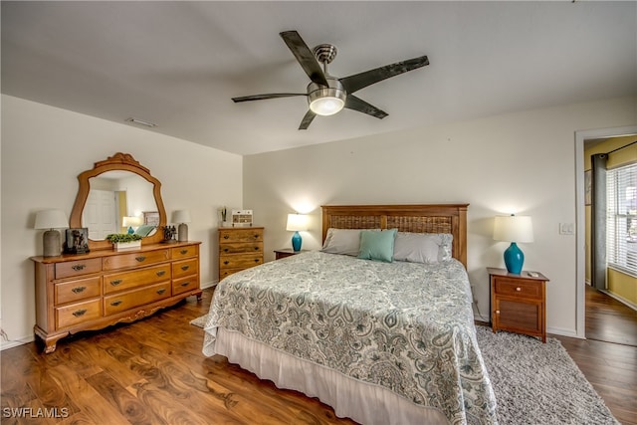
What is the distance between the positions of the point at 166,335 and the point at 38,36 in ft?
8.92

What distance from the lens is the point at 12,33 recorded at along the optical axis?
64.4 inches

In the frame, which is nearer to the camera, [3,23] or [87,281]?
[3,23]

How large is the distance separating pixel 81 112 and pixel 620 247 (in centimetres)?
727

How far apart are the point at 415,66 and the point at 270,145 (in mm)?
3210

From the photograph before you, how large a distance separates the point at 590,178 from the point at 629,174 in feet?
2.17

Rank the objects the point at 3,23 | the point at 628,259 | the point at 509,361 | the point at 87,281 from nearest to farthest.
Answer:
the point at 3,23, the point at 509,361, the point at 87,281, the point at 628,259

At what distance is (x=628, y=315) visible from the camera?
10.2 ft

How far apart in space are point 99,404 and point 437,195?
12.5 ft

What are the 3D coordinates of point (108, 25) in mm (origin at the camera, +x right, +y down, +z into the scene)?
(-1292, -1154, 1566)

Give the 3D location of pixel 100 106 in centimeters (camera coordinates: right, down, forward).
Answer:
(-238, -115, 277)

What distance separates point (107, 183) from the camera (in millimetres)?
3225

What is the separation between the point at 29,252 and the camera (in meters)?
2.64

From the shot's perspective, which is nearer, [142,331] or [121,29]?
[121,29]

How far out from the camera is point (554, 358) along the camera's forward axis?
2250mm

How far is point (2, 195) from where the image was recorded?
2477mm

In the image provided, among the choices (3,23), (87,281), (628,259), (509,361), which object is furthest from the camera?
(628,259)

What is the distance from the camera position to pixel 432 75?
2.13 metres

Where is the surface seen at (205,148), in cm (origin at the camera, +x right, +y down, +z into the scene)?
(-198, -112, 446)

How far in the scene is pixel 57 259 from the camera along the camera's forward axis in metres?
2.47

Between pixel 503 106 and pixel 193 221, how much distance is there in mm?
4584

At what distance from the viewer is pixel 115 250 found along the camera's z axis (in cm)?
302

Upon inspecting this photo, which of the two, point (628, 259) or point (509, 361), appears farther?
point (628, 259)
